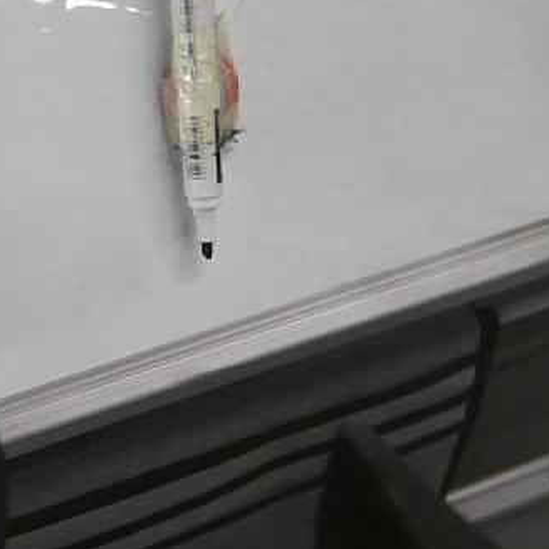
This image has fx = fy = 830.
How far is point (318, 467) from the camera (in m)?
0.518
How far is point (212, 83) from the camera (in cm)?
29.7
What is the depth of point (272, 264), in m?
0.344
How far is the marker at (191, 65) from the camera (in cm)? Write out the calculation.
Real span ≈ 1.6 cm
Endpoints: (172, 67), (217, 64)
Span in pixels = √((217 - 172)² + (67 - 64)²) = 45 px
Distance from the camera = focal length × real span / span in pixels = 830 × 1.6 / 45 = 29.5 cm
